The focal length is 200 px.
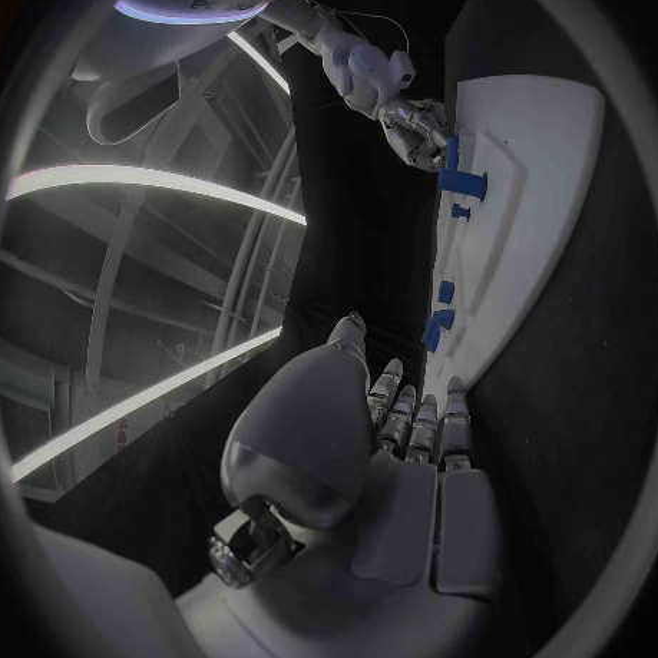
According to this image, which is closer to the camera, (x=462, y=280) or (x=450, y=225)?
(x=462, y=280)

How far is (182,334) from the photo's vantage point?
86.16 inches

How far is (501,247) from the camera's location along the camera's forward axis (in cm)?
9.1

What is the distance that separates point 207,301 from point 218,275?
0.33 meters

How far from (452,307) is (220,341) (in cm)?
260.8

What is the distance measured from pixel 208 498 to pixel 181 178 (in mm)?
1677

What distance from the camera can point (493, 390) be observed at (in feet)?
0.30

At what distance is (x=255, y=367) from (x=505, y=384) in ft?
4.48

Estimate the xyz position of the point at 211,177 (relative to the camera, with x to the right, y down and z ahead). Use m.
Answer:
(-1.584, -1.625, 2.039)

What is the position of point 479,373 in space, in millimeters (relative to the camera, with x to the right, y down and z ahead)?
(104, 25, 109)

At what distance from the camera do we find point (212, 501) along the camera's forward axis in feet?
1.91

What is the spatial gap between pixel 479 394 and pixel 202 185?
6.241ft

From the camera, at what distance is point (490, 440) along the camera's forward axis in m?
0.08

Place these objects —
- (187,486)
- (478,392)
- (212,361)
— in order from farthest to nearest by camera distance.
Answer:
1. (212,361)
2. (187,486)
3. (478,392)

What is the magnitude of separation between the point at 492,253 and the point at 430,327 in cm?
18.6

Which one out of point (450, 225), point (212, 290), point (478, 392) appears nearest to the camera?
point (478, 392)

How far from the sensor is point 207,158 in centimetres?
189.8

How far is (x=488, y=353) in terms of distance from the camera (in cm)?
9.9

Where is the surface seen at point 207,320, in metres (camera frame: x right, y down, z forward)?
(-1.692, -0.095, 2.406)

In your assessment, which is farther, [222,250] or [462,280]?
[222,250]

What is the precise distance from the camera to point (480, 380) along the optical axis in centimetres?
11.4

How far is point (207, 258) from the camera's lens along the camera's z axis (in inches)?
87.04

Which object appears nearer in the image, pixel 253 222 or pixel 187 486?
pixel 187 486
